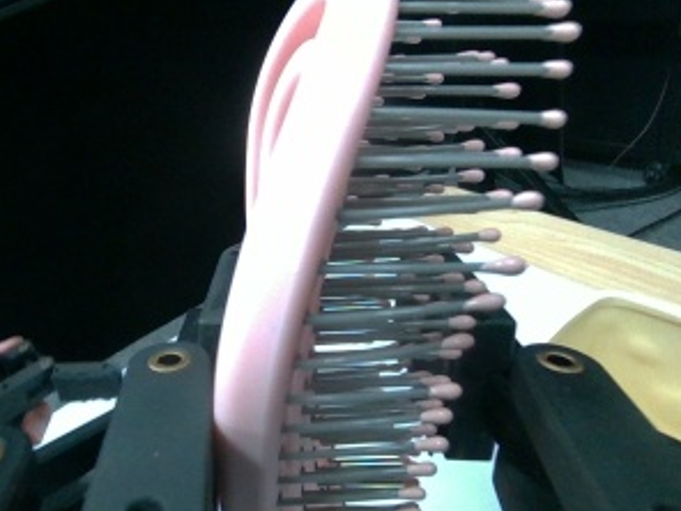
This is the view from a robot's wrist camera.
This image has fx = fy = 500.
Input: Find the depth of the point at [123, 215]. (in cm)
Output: Roughly 99.5 cm.
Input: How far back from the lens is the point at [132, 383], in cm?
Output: Roughly 6.7 cm.
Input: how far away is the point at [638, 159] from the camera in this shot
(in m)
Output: Roughly 1.471 m.
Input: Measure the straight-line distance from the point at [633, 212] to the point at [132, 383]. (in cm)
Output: Roughly 161.2 cm.
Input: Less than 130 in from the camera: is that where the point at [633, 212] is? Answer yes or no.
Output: Yes.
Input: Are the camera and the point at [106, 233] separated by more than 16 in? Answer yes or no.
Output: Yes.
